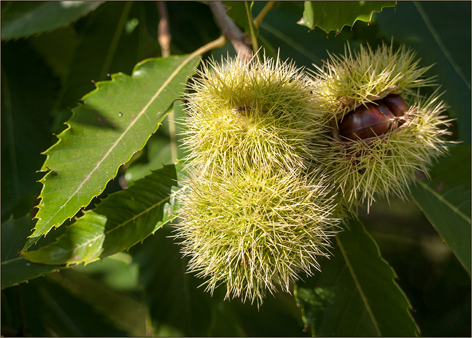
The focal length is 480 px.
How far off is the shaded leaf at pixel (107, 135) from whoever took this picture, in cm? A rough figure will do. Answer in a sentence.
From where the picture was taken, the shaded leaf at pixel (107, 135) is about 22 centimeters away.

